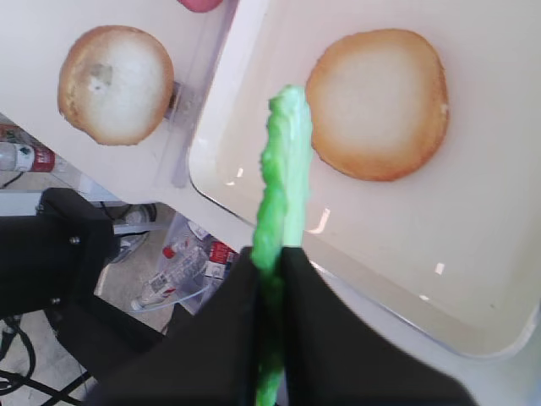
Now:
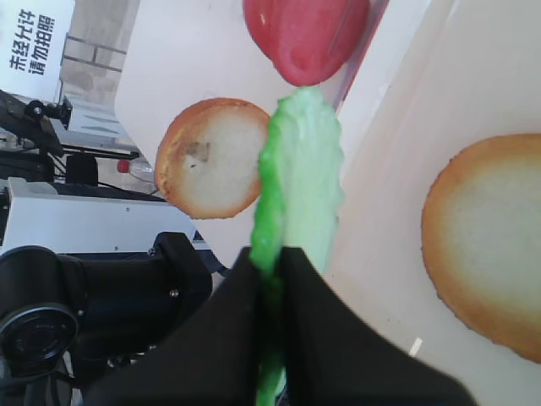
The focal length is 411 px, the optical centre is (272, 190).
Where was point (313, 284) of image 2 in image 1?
on the gripper
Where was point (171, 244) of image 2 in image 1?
[60, 199]
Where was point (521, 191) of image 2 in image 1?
[366, 70]
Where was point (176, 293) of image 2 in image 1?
[77, 239]
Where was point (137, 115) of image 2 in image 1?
out of view
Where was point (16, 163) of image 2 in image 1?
out of view
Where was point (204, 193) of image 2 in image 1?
[109, 117]
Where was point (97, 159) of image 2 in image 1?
out of view
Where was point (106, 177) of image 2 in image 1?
out of view
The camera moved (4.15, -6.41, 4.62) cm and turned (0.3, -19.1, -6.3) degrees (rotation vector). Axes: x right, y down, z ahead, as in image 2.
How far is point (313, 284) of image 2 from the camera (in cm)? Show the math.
Same point in image 1: it moves with the camera, so can't triangulate
Estimated depth ≈ 9.4 cm
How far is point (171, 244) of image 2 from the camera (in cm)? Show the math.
Same point in image 1: (60, 199)
Lens distortion: small
Corrected for the turn = (60, 199) rotated by (-0.3, 19.1, 6.3) degrees = (213, 186)
Shift in y = 186 - 244 = -58 px
Pixels from centre = 186 - 190 = -4 px
Depth = (focal length · move down - pixels from centre · move ahead) / shift = (411 · (-6.41) - (-4) · 4.62) / (-58) = (-2634.51 - (-18.48)) / (-58) = -2616.03 / (-58) = 45.1 cm
